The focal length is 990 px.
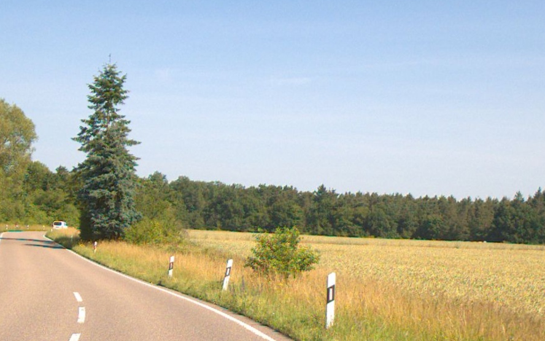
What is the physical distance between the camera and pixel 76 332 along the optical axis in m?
15.8

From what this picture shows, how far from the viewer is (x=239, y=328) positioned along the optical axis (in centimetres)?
1663

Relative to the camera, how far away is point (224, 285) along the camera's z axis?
85.3 feet

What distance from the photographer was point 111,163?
77.6 meters

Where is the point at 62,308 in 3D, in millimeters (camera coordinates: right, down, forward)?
(-4563, 2840, 21361)

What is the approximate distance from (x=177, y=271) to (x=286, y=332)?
20.9m

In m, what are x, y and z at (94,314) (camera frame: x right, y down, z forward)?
(-3.50, 2.69, 19.29)

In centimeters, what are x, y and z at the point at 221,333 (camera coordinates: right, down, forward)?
(-80, 247, 1561)

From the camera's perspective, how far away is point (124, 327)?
1673cm

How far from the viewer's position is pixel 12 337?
1508 centimetres

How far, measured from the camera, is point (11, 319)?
1824 cm

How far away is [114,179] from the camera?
7750cm

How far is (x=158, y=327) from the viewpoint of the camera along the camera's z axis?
16619 mm

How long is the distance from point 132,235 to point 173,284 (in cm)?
4200
